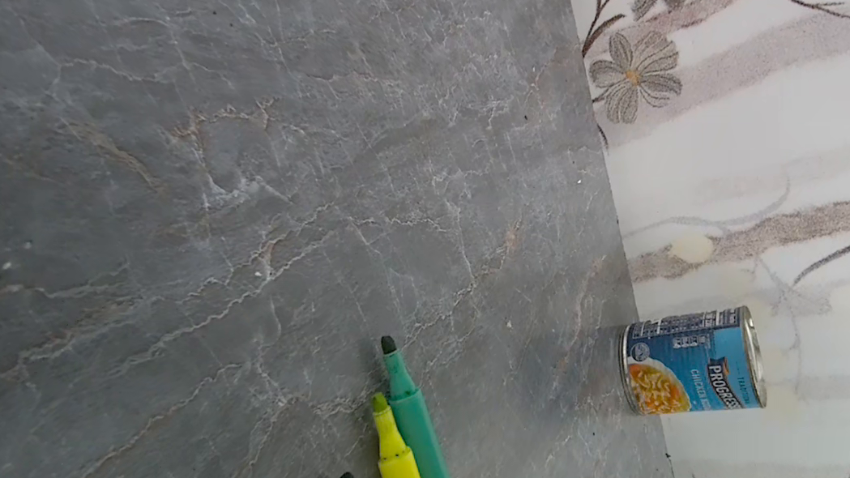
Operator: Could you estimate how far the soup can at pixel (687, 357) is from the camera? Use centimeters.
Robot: It's 47.3cm away.
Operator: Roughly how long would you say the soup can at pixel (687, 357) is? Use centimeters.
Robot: It measures roughly 11.6cm.
